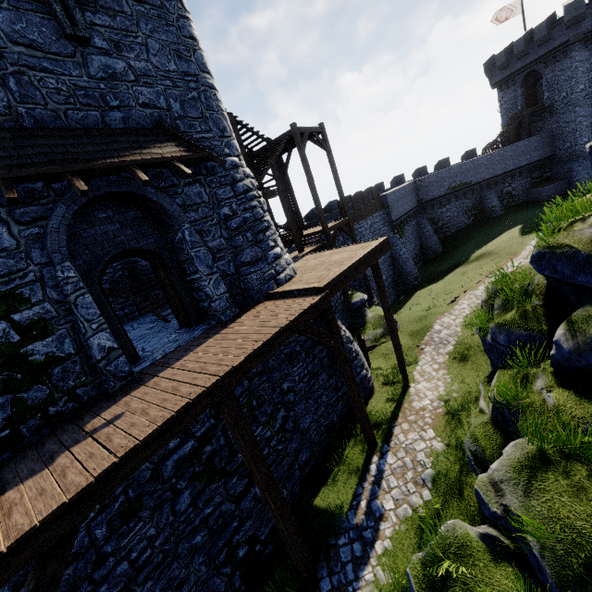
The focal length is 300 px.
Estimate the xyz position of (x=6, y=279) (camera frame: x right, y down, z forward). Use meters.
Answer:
(-5.50, -0.31, 5.61)

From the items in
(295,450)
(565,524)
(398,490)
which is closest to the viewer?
(565,524)

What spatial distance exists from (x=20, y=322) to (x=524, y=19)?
50055mm

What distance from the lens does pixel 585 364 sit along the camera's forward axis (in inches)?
228

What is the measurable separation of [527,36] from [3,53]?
45.7 meters

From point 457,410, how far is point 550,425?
459 cm

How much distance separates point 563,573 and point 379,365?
433 inches

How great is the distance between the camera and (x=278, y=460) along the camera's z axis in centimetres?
906

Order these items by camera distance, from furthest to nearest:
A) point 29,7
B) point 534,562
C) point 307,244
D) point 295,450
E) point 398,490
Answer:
point 307,244
point 295,450
point 398,490
point 29,7
point 534,562

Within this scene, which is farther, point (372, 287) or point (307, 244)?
point (372, 287)

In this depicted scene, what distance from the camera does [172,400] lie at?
527cm

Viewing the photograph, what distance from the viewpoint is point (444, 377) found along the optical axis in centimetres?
1195

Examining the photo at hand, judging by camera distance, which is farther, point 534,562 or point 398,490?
point 398,490

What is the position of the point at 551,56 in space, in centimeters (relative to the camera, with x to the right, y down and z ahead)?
(2594, -2425, 3002)

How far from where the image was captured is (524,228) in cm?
2591

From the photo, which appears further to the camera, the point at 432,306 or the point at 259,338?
the point at 432,306

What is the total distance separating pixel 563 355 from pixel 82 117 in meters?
11.7

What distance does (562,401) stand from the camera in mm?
5668

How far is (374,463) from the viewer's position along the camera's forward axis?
30.7 feet

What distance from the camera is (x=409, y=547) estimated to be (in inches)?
278

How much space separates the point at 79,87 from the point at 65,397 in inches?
271

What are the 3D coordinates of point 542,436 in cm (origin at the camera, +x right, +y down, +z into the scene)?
(430, 244, 516)

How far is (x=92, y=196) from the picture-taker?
6699 mm
